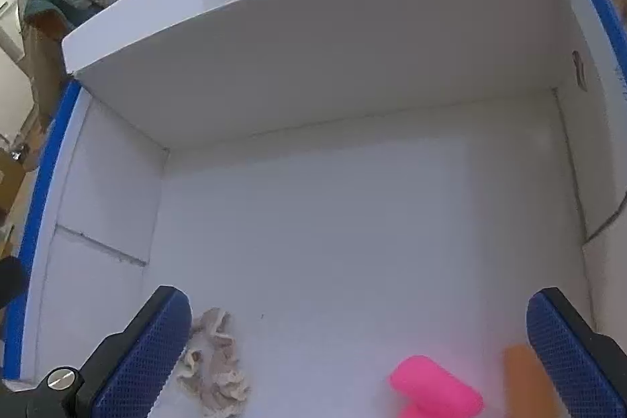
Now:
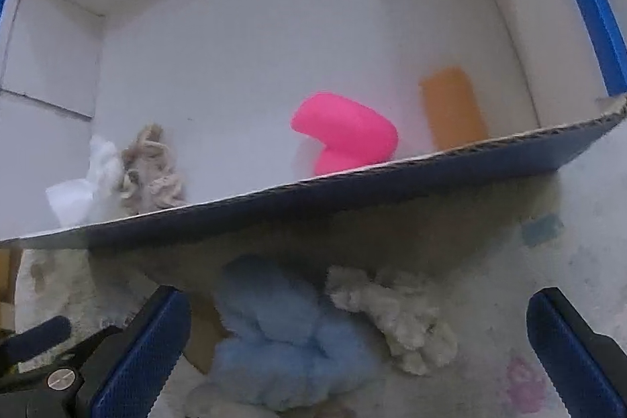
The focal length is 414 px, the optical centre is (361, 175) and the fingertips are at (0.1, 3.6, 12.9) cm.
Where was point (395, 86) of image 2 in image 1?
[479, 347]
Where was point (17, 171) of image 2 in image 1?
[66, 313]
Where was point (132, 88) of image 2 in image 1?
[194, 250]
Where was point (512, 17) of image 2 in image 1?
[600, 298]
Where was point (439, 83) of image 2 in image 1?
[521, 355]
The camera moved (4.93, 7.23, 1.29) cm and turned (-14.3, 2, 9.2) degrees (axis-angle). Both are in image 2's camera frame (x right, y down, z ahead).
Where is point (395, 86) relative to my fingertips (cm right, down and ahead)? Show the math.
Same point in image 1: (479, 347)
Lens distortion: too large to triangulate
Depth: about 21.0 cm
Right of the camera = (x - centre x) * depth / focal length = (395 - 361) * 21.0 / 414 = 1.7 cm
Down from the camera = (y - centre y) * depth / focal length = (86 - 175) * 21.0 / 414 = -4.5 cm
Offset = (right, down, depth) - fingertips = (1.7, -4.5, 21.0) - (0.1, 3.6, 12.9) = (1.6, -8.1, 8.1) cm
Between the fingers? no
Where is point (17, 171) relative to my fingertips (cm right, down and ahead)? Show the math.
Same point in image 1: (66, 313)
Lens distortion: too large to triangulate
Depth: about 21.7 cm
Right of the camera: about -24.3 cm
Down from the camera: about -0.3 cm
Offset = (right, down, depth) - fingertips = (-24.3, -0.3, 21.7) - (0.1, 3.6, 12.9) = (-24.4, -3.9, 8.8) cm
Between the fingers? no
